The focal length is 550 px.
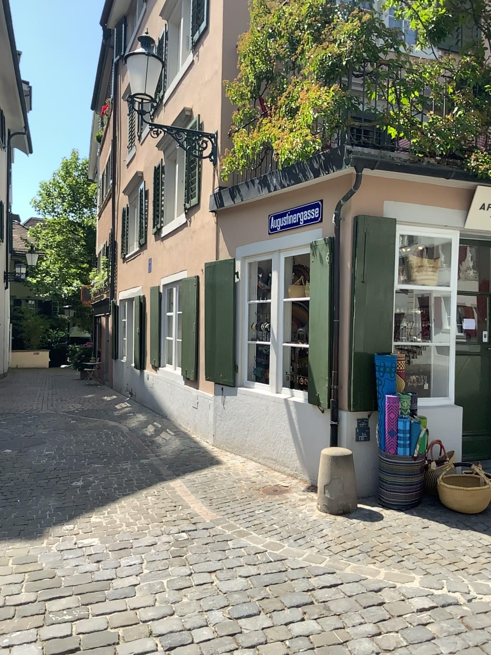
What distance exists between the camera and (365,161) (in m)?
4.80

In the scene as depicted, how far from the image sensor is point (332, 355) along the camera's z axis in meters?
4.80

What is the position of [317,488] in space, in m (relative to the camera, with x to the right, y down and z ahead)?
(0.58, 1.35, 4.51)

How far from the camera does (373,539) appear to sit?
385cm

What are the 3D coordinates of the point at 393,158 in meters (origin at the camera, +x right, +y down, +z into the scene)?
(1.28, -1.45, 4.76)

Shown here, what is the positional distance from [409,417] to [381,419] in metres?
0.30

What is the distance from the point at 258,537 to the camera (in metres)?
3.88

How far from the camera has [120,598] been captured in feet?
10.2

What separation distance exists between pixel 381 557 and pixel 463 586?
534 millimetres

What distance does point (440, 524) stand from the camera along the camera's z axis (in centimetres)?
413

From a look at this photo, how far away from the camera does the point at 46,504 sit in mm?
4660

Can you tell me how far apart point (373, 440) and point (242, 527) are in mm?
1483

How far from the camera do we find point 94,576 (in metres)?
3.37

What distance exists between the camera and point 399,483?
4.52 m

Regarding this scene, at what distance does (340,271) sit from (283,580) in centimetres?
260

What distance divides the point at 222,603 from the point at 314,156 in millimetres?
3739

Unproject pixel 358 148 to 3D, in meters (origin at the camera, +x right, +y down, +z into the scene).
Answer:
(0.97, -1.55, 4.78)
